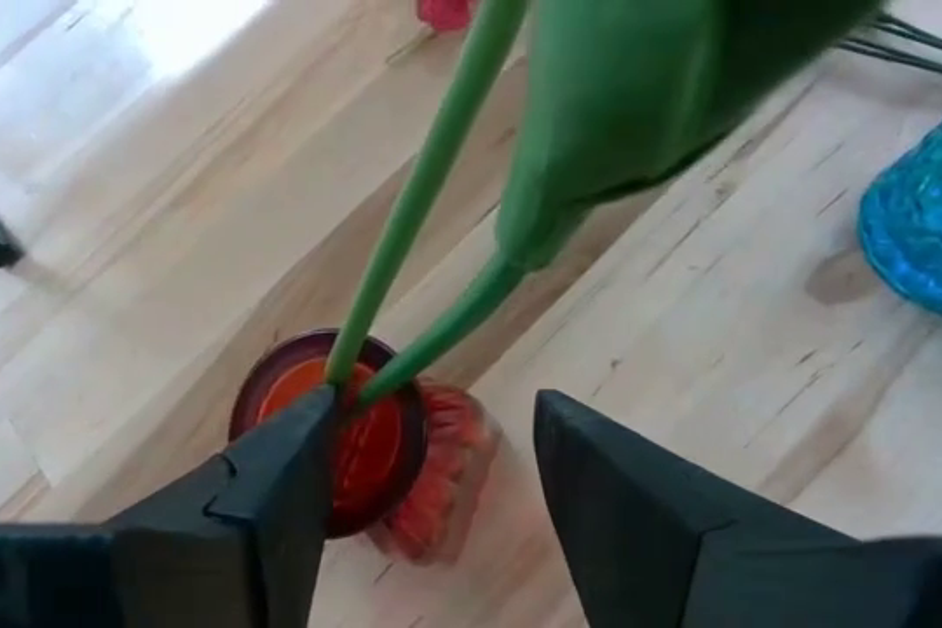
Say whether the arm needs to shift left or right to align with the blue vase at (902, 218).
right
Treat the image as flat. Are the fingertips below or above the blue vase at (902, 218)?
below
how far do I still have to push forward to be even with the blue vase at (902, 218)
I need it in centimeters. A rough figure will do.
8 cm
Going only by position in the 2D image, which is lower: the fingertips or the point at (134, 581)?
the point at (134, 581)
